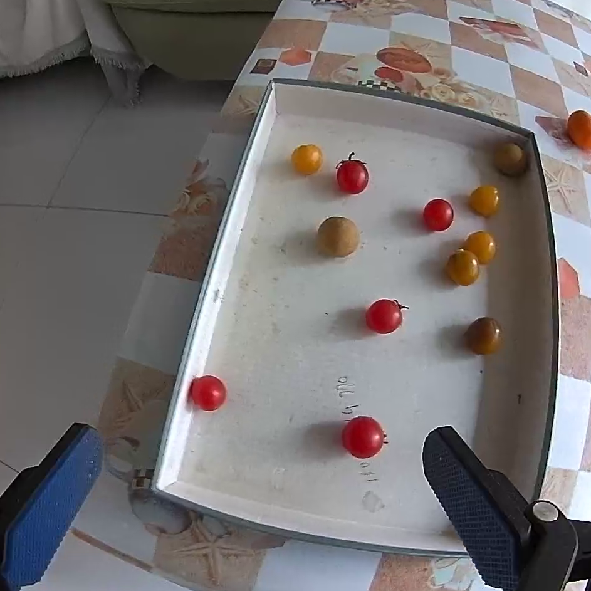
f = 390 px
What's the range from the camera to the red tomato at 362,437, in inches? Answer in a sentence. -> In camera coordinates, the red tomato at 362,437 has a depth of 7.4 in.
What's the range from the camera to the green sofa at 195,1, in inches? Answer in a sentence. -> In camera coordinates, the green sofa at 195,1 has a depth of 25.2 in.
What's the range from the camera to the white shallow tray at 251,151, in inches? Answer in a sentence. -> In camera coordinates, the white shallow tray at 251,151 has a depth of 9.5 in.
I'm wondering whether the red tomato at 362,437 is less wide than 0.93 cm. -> No
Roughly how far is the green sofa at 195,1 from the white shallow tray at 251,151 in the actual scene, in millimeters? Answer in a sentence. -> The estimated distance from the white shallow tray at 251,151 to the green sofa at 195,1 is 724 mm.
